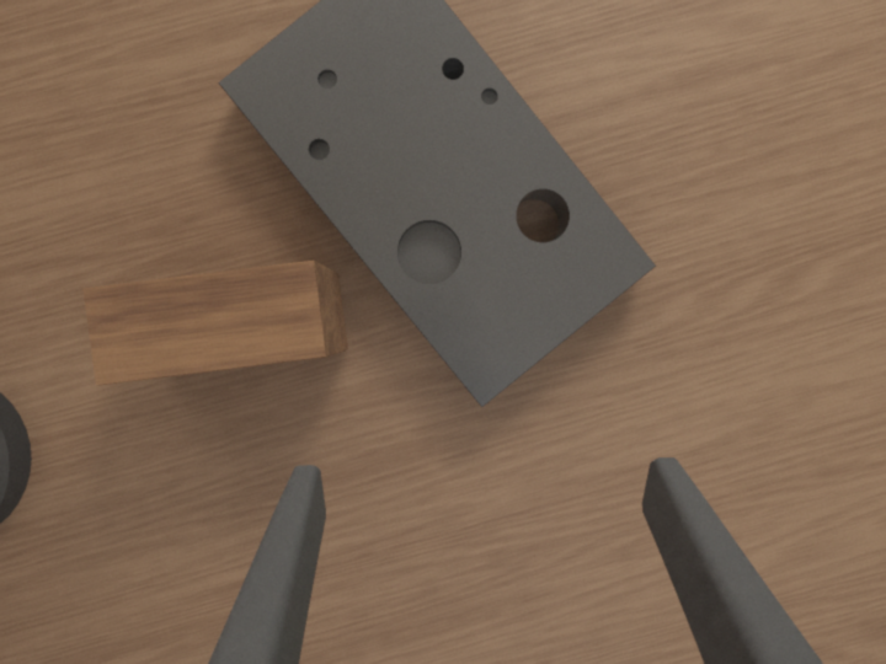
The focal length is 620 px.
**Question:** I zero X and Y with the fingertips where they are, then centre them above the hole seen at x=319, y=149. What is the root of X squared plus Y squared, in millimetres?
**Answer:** 131

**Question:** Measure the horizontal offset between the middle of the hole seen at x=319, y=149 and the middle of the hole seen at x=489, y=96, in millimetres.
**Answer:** 85

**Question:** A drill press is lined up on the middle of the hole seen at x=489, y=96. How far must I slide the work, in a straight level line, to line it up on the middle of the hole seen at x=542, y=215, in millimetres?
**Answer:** 62

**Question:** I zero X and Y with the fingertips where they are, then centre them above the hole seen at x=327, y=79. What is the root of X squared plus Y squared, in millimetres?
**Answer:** 160

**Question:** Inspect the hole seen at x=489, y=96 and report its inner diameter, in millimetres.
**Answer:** 8

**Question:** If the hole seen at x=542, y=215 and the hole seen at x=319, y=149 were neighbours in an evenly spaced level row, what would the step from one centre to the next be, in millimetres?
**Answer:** 111

